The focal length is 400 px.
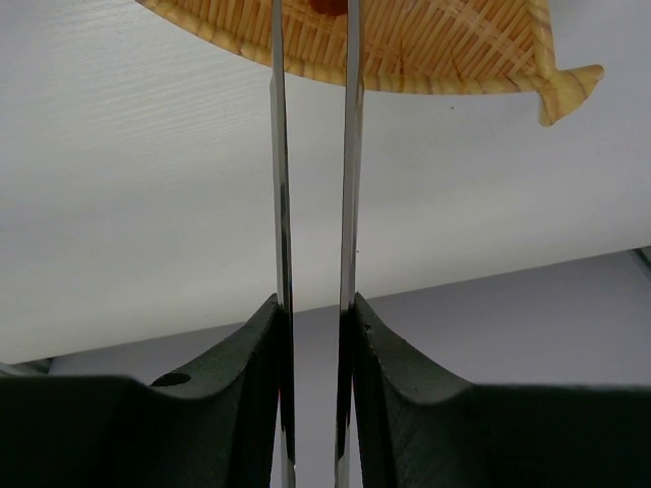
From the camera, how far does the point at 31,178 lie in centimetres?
24.2

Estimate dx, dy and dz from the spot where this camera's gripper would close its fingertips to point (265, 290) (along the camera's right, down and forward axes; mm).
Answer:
(-52, 20, 229)

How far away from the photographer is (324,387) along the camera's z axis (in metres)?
0.399

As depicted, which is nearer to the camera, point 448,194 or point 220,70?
point 220,70

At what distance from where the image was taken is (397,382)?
7.2 centimetres

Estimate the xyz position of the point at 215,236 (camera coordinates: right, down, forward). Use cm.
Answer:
(-8.5, -0.9, 30.7)

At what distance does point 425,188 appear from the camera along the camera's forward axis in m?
0.294

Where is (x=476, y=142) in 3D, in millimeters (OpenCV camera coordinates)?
(101, -70, 266)

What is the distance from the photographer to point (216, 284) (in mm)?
359

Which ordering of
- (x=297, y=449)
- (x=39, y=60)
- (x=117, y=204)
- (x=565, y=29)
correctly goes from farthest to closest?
(x=297, y=449) → (x=117, y=204) → (x=565, y=29) → (x=39, y=60)

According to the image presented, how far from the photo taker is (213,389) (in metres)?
0.065

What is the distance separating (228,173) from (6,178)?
0.435 feet

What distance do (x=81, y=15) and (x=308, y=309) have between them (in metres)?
0.308

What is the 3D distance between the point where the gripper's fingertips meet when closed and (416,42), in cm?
13.0

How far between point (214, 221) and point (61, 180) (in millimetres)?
98

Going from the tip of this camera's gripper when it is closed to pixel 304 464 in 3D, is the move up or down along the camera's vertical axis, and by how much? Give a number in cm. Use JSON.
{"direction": "down", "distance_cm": 18.0}

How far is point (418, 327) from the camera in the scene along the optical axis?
0.426 m

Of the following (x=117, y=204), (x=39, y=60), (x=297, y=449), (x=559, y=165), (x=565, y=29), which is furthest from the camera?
(x=297, y=449)

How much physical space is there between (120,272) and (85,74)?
176 mm

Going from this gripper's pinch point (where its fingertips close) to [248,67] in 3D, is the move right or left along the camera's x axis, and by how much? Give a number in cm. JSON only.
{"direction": "left", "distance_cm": 3.6}

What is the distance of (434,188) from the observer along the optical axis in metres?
0.296

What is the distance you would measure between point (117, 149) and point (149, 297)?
16.9cm

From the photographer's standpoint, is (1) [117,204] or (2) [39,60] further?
(1) [117,204]

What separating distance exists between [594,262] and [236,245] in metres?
0.387

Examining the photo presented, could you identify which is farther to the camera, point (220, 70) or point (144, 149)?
point (144, 149)

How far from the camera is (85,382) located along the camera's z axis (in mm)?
34

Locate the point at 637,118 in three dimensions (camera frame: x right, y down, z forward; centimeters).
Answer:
(21.1, -8.7, 26.7)
